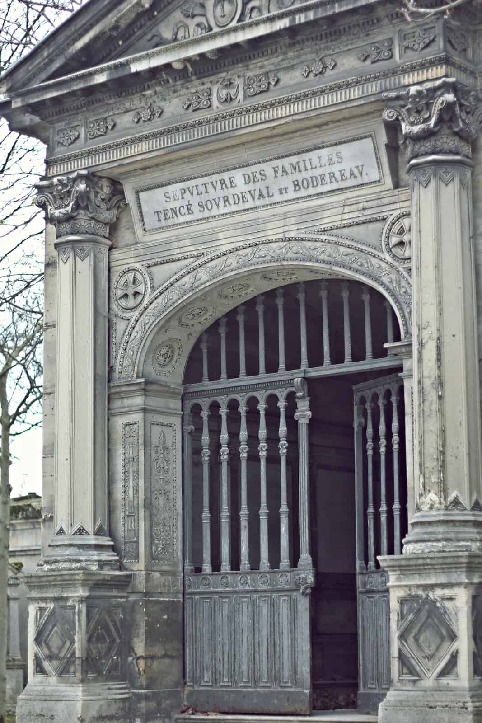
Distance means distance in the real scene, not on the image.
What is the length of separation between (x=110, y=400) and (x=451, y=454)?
398cm

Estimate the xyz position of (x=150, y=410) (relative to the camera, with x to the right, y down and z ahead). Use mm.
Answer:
(-906, 489, 13719)

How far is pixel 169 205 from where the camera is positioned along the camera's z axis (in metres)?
13.6

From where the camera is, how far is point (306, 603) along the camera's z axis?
12992 mm

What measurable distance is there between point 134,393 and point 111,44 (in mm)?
3496

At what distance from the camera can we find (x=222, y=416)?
45.5 ft

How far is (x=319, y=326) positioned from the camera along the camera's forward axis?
1580cm

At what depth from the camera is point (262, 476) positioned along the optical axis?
44.2 feet

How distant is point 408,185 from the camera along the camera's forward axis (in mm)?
12164

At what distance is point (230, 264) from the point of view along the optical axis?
13195mm

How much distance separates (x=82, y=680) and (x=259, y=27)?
247 inches

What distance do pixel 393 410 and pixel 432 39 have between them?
11.0 ft

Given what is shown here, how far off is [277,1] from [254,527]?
218 inches

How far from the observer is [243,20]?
13.0 m

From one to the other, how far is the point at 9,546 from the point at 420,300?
50.1 feet

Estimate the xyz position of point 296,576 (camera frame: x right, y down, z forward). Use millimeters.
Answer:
(523, 2038, 13047)

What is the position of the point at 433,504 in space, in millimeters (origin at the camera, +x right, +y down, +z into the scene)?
(1579, 1174, 11258)

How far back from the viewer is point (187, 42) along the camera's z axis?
13.0 meters
